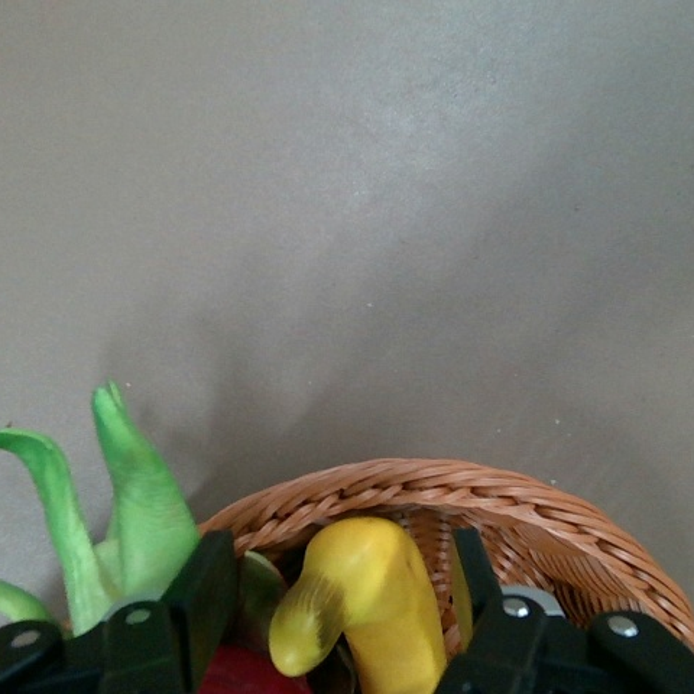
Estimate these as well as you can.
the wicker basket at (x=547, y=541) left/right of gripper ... right
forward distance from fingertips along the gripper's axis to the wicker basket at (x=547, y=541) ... 0.050 m
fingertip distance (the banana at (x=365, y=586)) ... 0.017 m
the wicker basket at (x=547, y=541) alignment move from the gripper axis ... 0.076 m right / 0.021 m down
